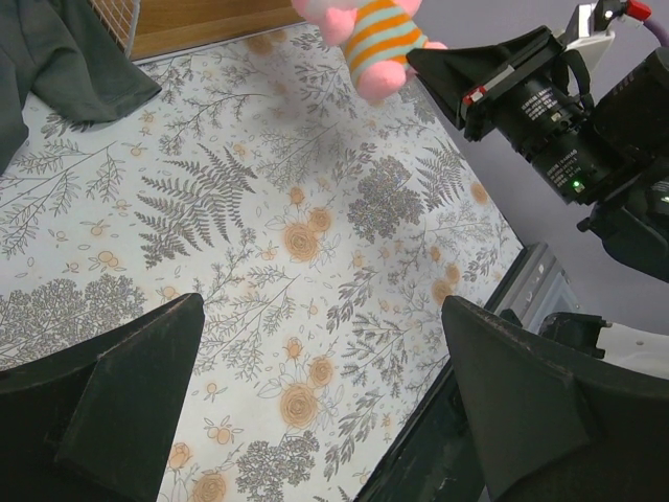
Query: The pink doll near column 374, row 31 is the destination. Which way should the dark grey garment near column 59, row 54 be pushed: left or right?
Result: right
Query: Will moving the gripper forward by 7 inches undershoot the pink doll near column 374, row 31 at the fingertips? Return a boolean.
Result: true
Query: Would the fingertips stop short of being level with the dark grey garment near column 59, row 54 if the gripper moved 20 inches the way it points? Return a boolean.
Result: false
